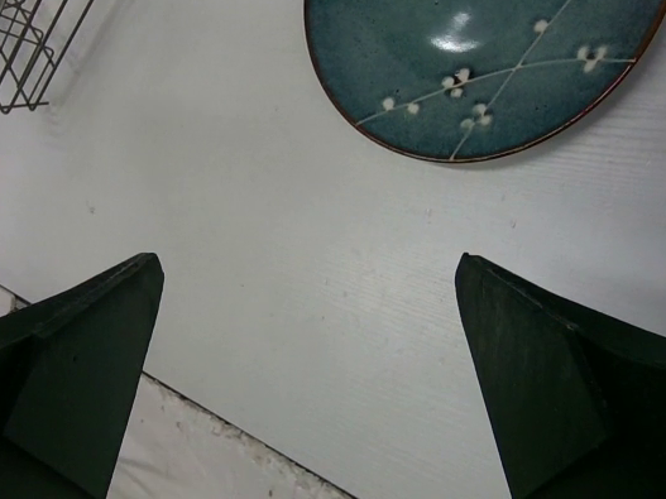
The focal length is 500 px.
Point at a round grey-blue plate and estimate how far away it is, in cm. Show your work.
Location: (493, 19)
Endpoints: (305, 27), (657, 27)
Apparent size = 657 - 305 = 352 px
True size: about 20.3 cm
Depth = focal length * true size / apparent size = 500 * 20.3 / 352 = 28.8 cm
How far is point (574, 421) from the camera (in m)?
0.081
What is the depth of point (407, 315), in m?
0.332
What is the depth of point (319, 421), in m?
0.372
